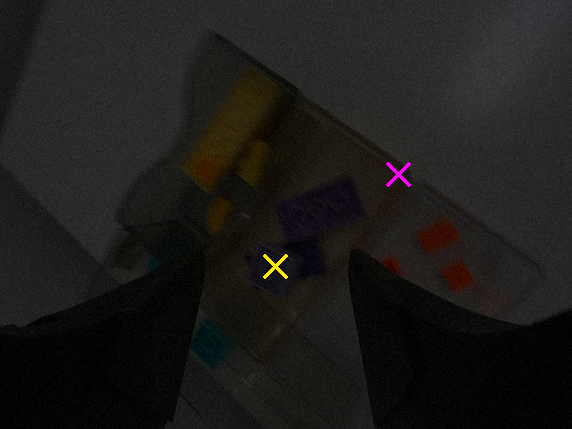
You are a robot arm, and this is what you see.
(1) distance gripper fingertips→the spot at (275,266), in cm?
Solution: 10.7
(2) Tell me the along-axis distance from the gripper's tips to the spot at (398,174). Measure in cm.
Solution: 10.3
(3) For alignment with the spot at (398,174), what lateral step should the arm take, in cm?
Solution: 8.5 to the right
